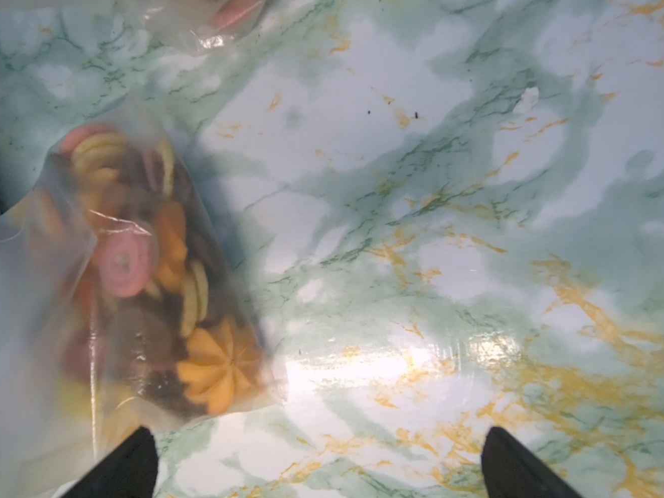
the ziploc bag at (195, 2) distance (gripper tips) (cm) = 18.8
